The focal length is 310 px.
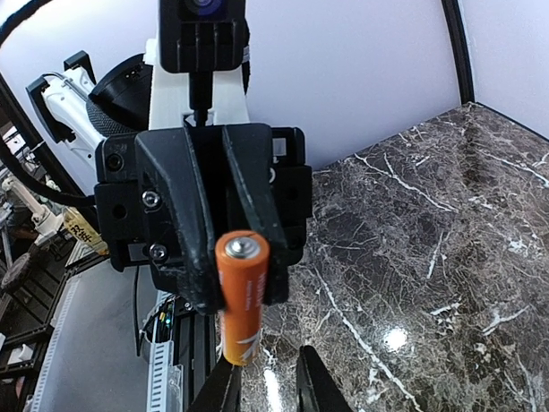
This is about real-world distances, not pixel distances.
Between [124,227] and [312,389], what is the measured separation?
0.105 m

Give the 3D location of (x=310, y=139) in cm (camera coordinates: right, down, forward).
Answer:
(8.1, -15.1, 68.2)

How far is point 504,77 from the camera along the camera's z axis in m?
0.511

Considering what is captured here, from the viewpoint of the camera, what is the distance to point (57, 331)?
1.967ft

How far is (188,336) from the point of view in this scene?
458mm

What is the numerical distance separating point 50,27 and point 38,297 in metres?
2.059

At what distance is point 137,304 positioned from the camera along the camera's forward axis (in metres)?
0.566

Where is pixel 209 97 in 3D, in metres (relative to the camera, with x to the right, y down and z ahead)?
(-0.029, -0.049, 0.130)

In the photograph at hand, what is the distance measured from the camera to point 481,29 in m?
0.505

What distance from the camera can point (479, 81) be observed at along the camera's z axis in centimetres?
60.8

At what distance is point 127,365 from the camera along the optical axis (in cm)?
44.9

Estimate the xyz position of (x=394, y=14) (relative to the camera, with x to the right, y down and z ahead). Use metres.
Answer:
(0.271, -0.427, 0.561)

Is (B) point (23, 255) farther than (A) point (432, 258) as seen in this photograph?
Yes

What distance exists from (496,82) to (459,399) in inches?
26.04

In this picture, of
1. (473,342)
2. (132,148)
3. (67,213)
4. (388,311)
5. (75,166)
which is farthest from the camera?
(67,213)

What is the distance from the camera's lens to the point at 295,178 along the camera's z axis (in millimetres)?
149

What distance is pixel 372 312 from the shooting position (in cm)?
37.2

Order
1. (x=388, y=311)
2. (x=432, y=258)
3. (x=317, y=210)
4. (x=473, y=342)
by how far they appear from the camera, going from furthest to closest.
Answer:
(x=317, y=210), (x=432, y=258), (x=388, y=311), (x=473, y=342)

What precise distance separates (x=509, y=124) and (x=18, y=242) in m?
4.047

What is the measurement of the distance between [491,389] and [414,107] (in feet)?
2.099

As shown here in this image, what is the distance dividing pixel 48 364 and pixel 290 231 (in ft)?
2.435
